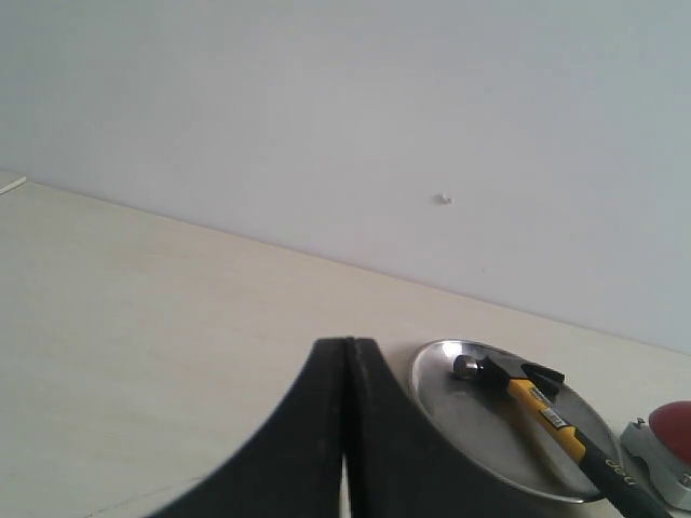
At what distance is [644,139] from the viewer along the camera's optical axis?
0.637 meters

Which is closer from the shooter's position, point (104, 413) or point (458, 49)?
point (104, 413)

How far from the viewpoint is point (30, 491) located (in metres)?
0.311

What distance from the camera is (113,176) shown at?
2.184ft

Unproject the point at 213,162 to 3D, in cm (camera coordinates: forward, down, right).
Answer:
(65.4, -8.9, -16.0)

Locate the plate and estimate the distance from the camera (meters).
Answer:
(476, 420), 0.485 meters

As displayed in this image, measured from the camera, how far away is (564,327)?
2.427 ft

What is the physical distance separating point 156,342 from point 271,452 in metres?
0.423

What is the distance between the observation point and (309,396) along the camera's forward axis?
8.9 cm

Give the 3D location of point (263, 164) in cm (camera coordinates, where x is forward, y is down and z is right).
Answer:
(65.5, -8.7, -9.8)

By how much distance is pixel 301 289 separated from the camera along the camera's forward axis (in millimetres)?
622

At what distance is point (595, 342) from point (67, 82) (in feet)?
2.418

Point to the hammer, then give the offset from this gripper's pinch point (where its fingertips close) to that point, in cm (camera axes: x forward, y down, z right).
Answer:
(531, 397), offset (35.0, 11.1, 16.3)

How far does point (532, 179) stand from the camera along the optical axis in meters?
0.661

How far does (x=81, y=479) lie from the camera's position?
32.8cm

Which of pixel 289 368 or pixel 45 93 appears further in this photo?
pixel 45 93

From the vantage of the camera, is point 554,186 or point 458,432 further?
point 554,186

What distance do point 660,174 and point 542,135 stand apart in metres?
0.158

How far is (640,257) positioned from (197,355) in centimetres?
58.0
